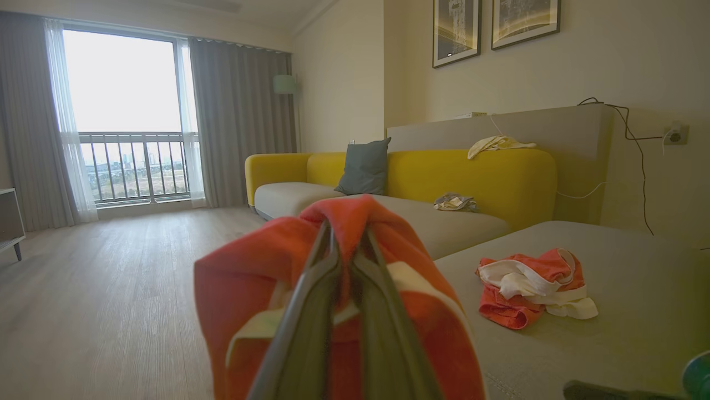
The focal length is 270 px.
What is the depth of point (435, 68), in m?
2.20
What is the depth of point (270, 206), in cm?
232.5
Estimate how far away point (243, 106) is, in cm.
342.0
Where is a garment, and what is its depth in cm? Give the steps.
Pixel: (531, 285)
Edges: (481, 296), (584, 282)
Apparent size = √((584 - 481)² + (296 - 282)²) = 104 px
Physical size ≈ 18.1 cm
Distance = focal length × physical size / apparent size = 270 × 18.1 / 104 = 47.0 cm
